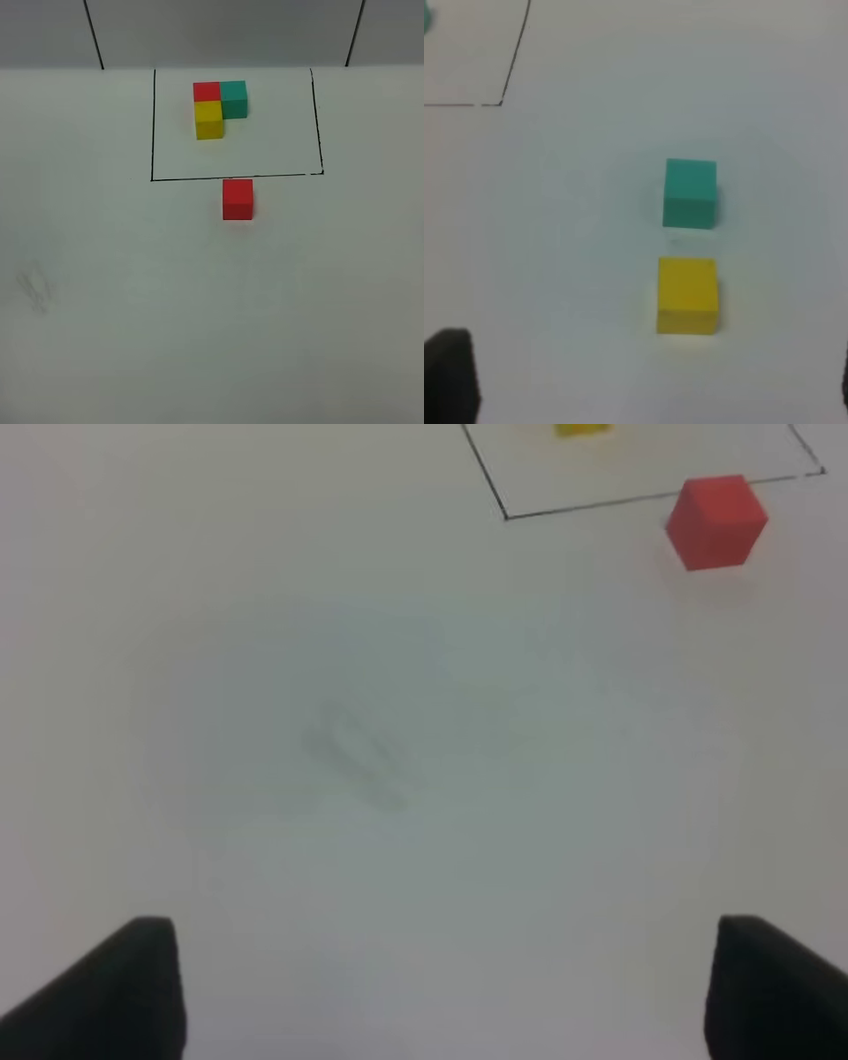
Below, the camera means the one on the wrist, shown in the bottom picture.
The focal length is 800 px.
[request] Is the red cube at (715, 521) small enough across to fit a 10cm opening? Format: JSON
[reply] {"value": true}
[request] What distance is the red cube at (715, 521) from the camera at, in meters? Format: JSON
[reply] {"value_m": 0.437}
